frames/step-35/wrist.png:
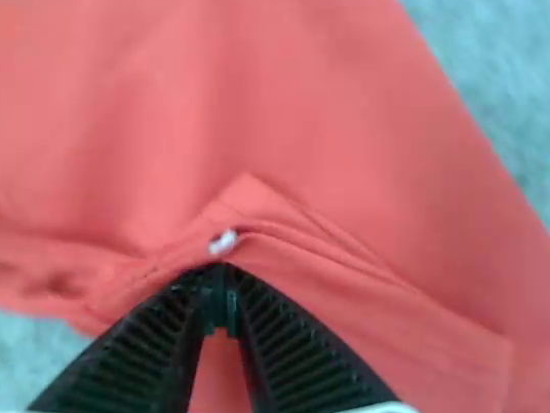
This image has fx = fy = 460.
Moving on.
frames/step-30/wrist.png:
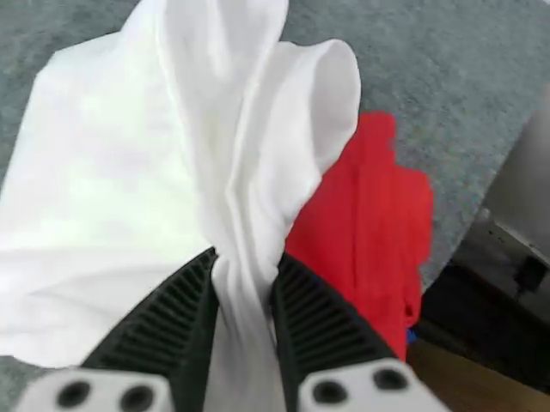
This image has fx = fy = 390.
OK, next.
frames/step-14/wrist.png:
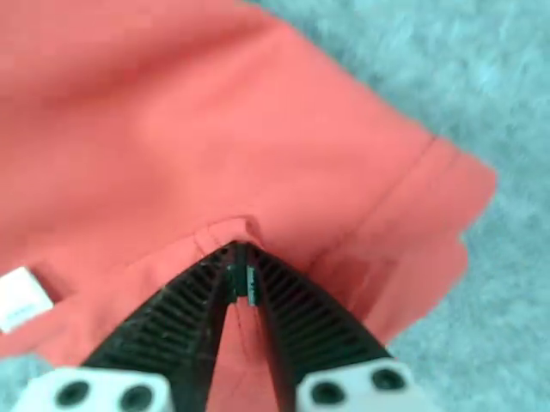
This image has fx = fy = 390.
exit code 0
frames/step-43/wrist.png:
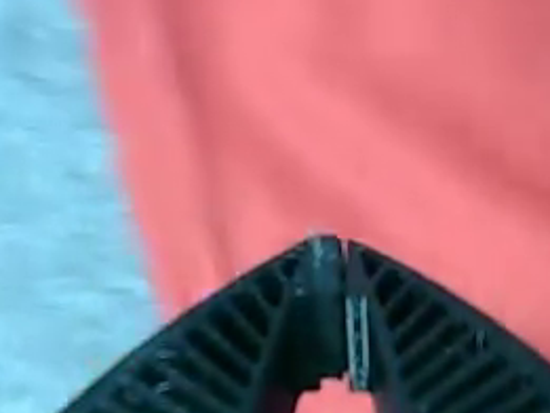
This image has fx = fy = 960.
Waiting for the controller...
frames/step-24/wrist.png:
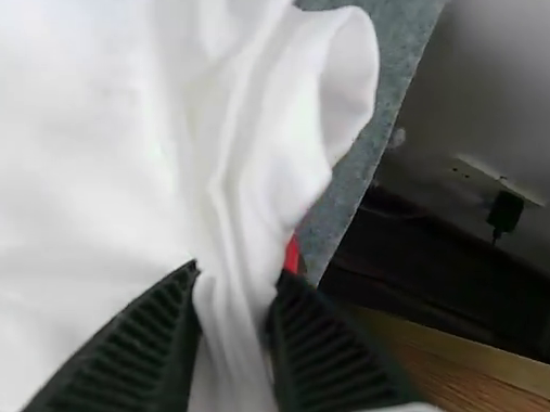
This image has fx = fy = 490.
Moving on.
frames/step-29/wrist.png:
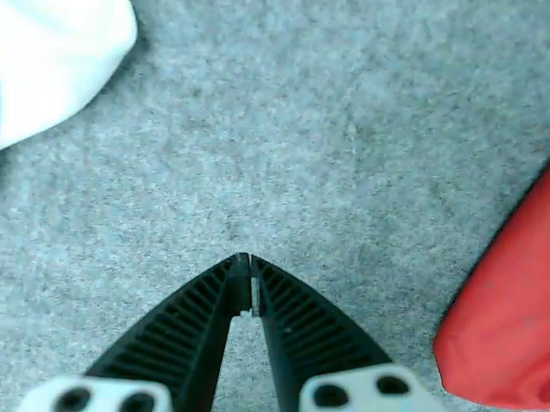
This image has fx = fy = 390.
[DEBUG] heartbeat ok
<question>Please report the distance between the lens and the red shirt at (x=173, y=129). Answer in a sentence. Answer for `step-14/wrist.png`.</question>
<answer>The camera is separated from the red shirt at (x=173, y=129) by 4.9 in.</answer>
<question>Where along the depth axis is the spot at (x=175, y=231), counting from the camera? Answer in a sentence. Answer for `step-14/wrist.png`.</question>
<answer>The camera sees the spot at (x=175, y=231) at a depth of 5.5 in.</answer>
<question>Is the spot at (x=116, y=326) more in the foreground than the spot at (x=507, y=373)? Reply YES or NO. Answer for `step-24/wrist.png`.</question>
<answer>YES.</answer>
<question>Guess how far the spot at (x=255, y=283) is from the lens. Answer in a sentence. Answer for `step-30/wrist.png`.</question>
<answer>The range from the camera to the spot at (x=255, y=283) is 4.7 in.</answer>
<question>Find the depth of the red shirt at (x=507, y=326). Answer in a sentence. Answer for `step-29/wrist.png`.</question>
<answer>The red shirt at (x=507, y=326) sits 8.9 in from the camera.</answer>
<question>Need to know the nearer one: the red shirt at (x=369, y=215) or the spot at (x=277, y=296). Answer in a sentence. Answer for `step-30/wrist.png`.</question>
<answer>The nearer to the camera, of the red shirt at (x=369, y=215) and the spot at (x=277, y=296), is the spot at (x=277, y=296).</answer>
